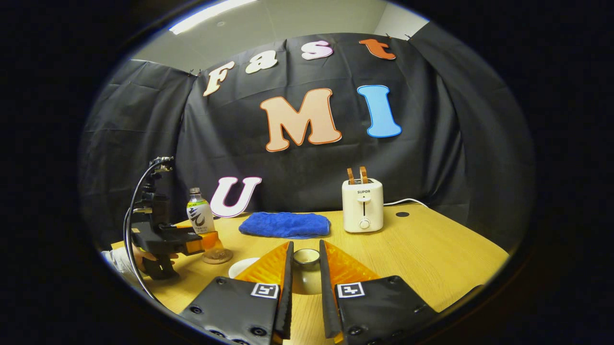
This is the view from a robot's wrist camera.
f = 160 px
Input: What's the z-distance of the spot at (x=319, y=127) from the camera (cm)?
Output: ~70.5 cm
Input: So how far is the spot at (x=319, y=127) from the spot at (x=283, y=104) (cm)?
Output: ~25.2 cm
Input: The spot at (x=371, y=167) vs the spot at (x=354, y=252): is the first one nearer the camera?
Output: Nope
Input: Am I right that the spot at (x=283, y=104) is closer to the camera than the spot at (x=265, y=202), or not?
Output: Yep
